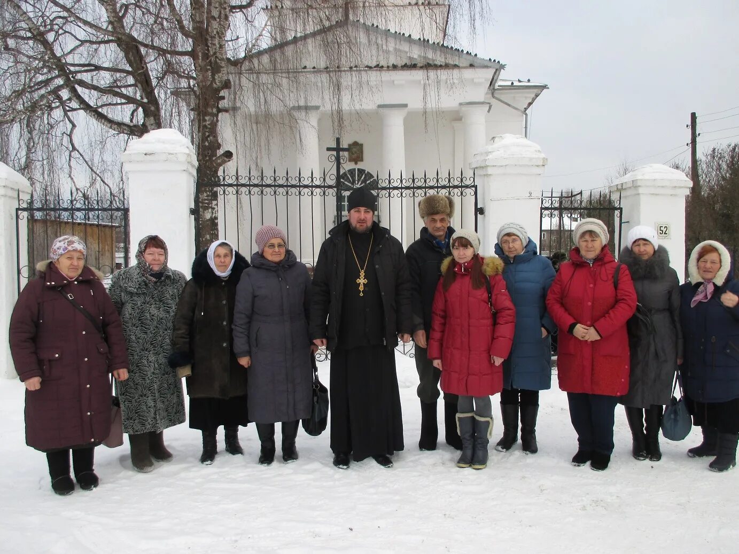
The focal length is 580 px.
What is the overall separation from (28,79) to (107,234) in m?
5.37

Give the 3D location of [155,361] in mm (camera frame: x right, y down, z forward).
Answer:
(-1476, 582, 3996)

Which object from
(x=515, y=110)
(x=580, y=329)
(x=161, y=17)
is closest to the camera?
(x=580, y=329)

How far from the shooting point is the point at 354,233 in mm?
4137

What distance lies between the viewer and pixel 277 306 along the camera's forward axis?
13.2 feet

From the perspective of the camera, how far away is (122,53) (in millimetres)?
8828

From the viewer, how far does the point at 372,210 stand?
13.4 feet

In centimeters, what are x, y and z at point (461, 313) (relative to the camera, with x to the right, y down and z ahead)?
(63, 25, 394)

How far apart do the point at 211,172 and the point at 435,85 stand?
7.38 m

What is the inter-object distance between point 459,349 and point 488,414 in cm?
51

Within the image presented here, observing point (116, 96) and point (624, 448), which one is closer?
point (624, 448)

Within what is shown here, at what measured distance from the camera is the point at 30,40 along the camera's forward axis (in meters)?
8.34

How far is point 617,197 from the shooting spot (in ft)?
23.0

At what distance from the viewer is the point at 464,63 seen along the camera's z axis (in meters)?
13.7

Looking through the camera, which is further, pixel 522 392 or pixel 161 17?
pixel 161 17

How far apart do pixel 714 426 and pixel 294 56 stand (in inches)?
269

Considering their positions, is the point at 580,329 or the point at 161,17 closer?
the point at 580,329

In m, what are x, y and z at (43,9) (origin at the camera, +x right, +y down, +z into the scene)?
(-4.60, -3.77, 8.16)

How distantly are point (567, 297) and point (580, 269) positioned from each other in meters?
0.21

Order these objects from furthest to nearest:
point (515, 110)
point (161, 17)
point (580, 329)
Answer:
point (515, 110), point (161, 17), point (580, 329)

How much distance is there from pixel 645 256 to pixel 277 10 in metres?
6.09

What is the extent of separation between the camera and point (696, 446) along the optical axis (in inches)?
176

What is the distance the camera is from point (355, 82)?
11648 mm
